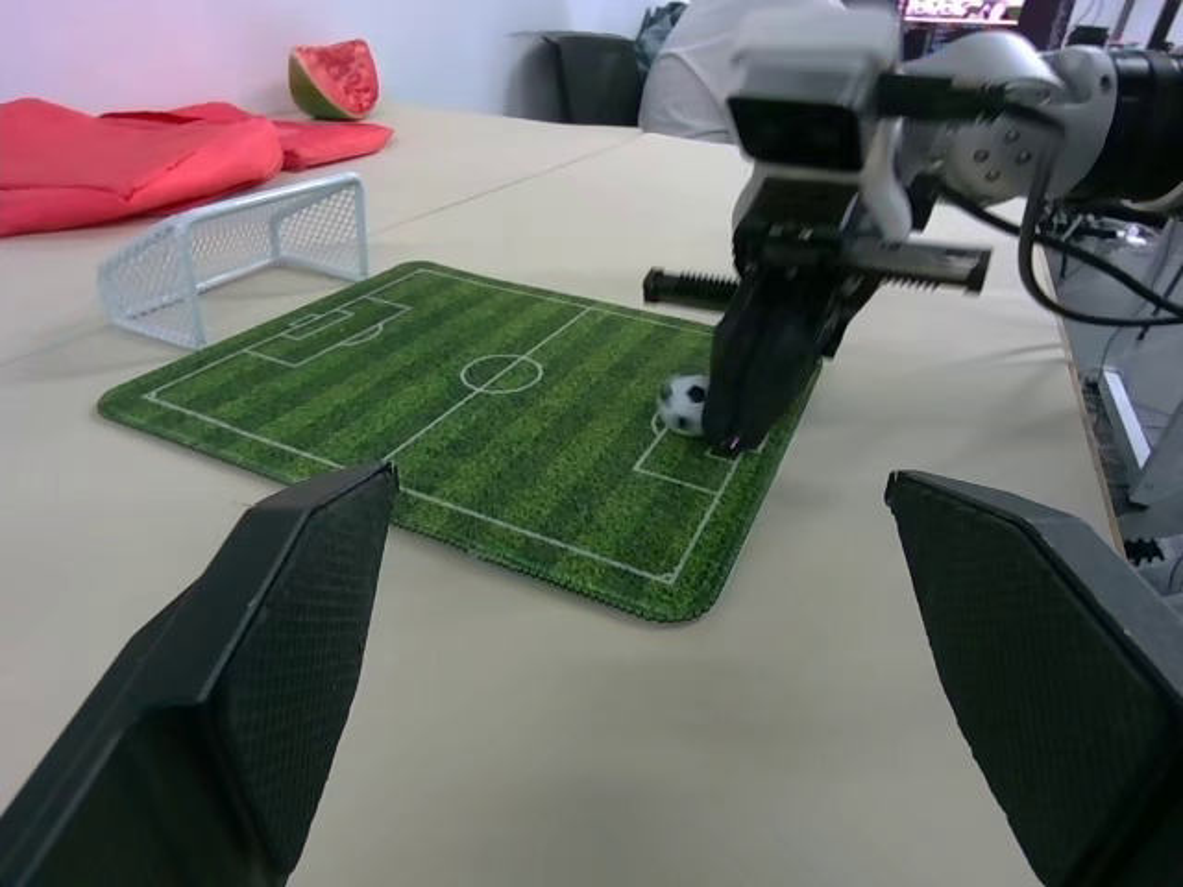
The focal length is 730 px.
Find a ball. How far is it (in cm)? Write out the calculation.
Location: (682, 405)
Opposite edges: (677, 433), (685, 376)
Size in the image = √((685 − 677)² + (433 − 376)²) = 58 px
Physical size ≈ 2.2 cm
Depth = focal length × physical size / size in the image = 730 × 2.2 / 58 = 27.7 cm
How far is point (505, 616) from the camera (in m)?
0.188
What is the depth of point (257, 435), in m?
0.251
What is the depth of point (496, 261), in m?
0.428
